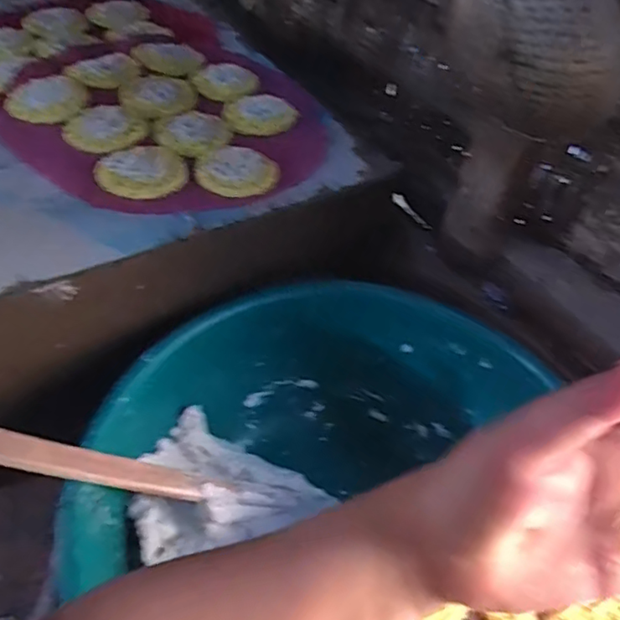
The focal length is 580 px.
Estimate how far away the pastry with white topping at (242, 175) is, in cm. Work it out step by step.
Endpoints: (194, 172), (280, 172)
Actual size ≈ 8.6 cm
Apparent size = 280 - 194 = 86 px
Distance from the camera = focal length · actual size / apparent size = 580 · 8.6 / 86 = 58.0 cm
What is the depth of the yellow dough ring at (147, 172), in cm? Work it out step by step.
Endpoints: (93, 172), (189, 172)
Actual size ≈ 9.3 cm
Apparent size = 189 - 93 = 96 px
Distance from the camera = focal length · actual size / apparent size = 580 · 9.3 / 96 = 56.2 cm
